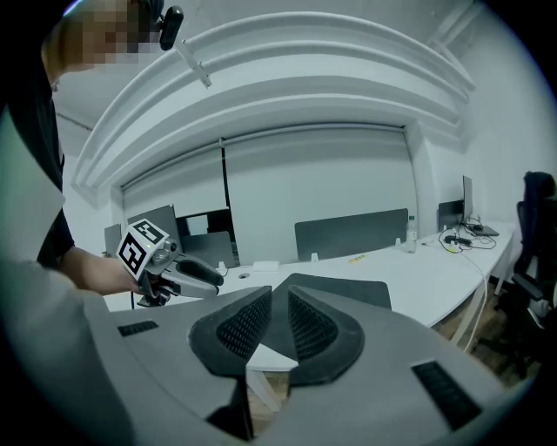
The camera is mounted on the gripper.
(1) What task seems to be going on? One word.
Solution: Manipulation
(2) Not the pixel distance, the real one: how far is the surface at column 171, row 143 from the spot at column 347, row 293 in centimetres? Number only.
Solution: 157.9
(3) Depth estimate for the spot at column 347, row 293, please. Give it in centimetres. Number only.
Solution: 42.9
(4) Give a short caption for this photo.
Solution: Gripper view of an office desk
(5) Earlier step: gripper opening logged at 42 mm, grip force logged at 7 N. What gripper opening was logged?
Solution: 42 mm
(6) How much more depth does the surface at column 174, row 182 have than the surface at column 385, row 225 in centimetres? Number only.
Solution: 38.4
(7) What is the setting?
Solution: It is an office with long white desks in front of a window with its blinds down.
